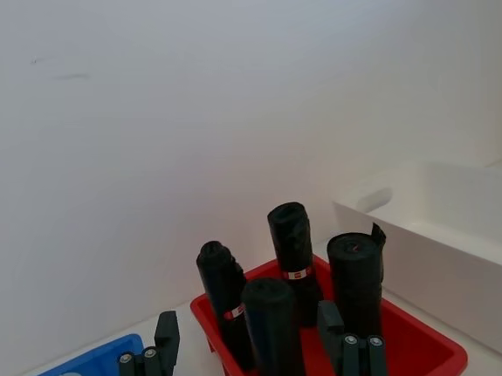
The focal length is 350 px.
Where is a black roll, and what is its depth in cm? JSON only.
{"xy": [268, 298], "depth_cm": 25.2}
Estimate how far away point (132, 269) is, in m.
0.48
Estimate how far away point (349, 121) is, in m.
0.57
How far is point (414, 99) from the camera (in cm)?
61.5
